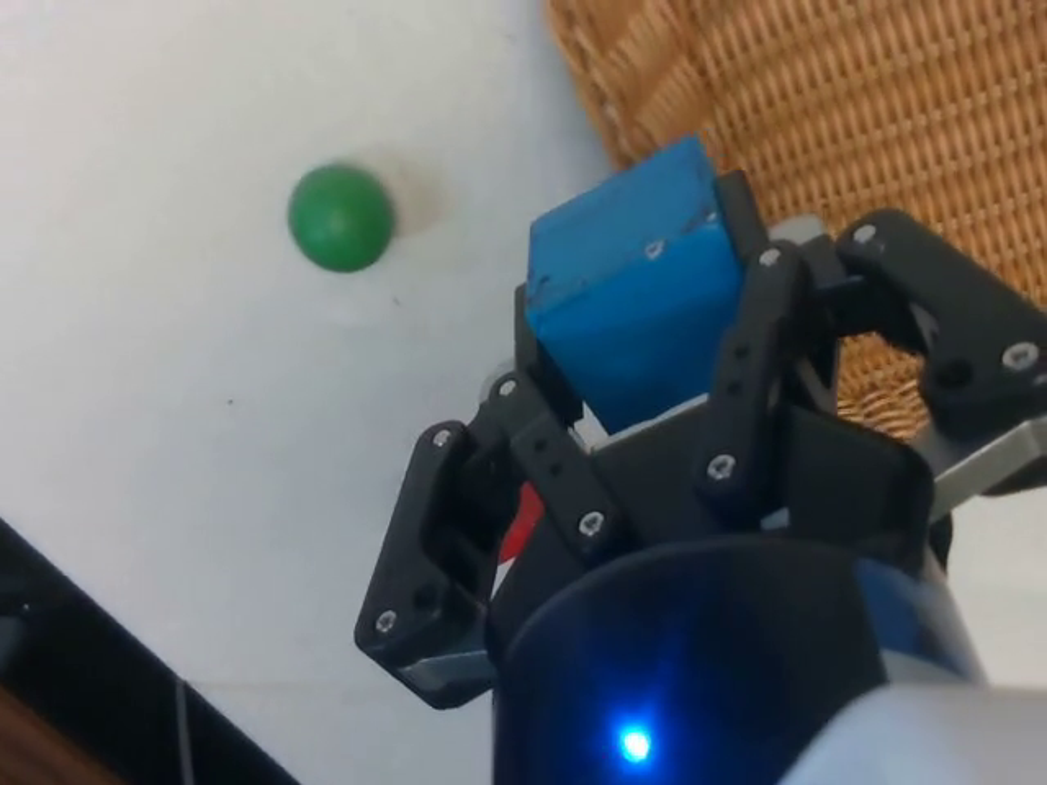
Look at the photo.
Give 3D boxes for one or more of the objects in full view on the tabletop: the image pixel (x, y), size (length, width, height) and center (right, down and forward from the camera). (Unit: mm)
- green ball: [341, 218], [40, 34, 40], [-73, -78, 414] mm

